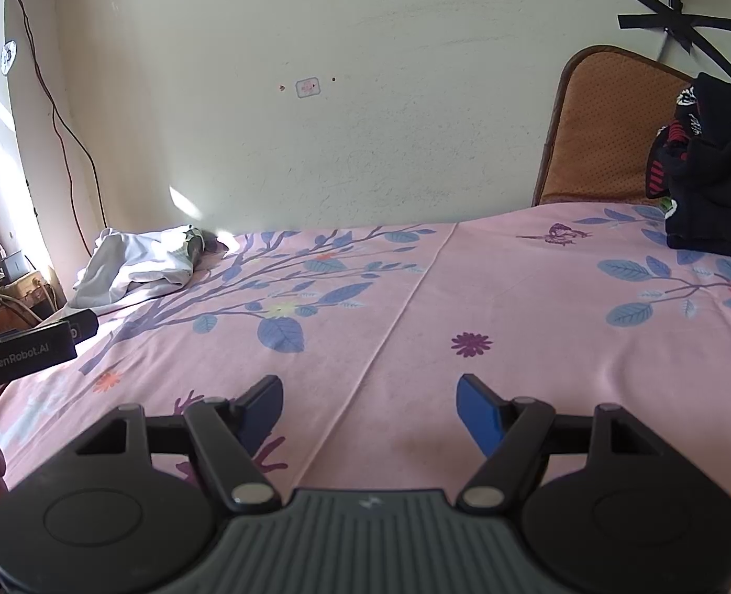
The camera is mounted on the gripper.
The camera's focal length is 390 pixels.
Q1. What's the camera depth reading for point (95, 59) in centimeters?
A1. About 53.5 cm.

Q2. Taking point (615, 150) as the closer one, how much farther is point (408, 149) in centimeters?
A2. About 11.0 cm.

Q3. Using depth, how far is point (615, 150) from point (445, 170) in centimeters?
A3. About 22.6 cm.

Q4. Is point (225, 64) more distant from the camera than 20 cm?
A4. Yes.

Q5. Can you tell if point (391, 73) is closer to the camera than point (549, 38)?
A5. No.

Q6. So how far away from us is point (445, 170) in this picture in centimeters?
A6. About 48.8 cm.

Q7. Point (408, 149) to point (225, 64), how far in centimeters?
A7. About 32.5 cm.

